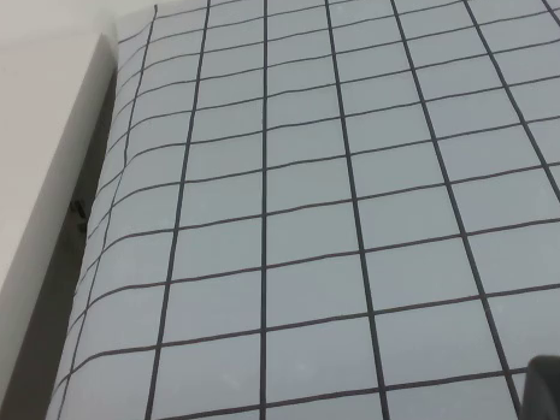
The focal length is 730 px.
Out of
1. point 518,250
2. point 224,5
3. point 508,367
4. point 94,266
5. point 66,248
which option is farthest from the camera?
point 224,5

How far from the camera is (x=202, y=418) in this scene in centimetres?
27.9

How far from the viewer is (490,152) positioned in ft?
1.208

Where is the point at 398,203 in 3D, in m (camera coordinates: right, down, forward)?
(0.057, -0.003, 0.352)

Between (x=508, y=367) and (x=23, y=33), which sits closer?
(x=508, y=367)

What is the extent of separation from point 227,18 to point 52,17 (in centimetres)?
14.9

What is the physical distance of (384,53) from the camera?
0.468 metres

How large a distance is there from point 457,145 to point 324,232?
0.293 feet

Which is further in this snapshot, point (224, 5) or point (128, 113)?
point (224, 5)

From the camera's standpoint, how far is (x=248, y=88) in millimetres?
467

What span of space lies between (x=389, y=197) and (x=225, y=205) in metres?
0.085

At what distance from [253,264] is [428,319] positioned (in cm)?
8.8

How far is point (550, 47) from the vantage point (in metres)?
0.432

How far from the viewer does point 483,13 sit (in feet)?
1.579

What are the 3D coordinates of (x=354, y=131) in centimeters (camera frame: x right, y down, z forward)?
(4.2, -4.4, 40.7)

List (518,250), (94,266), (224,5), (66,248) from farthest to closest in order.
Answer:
(224,5)
(66,248)
(94,266)
(518,250)

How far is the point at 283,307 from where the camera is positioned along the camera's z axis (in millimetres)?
315

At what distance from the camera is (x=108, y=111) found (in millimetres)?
561

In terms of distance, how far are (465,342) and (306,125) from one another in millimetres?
181

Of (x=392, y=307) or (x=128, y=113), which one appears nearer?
(x=392, y=307)

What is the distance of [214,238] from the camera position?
0.359m

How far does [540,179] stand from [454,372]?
11.9 cm

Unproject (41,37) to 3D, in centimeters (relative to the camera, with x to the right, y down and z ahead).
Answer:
(-19.3, -14.0, 60.6)
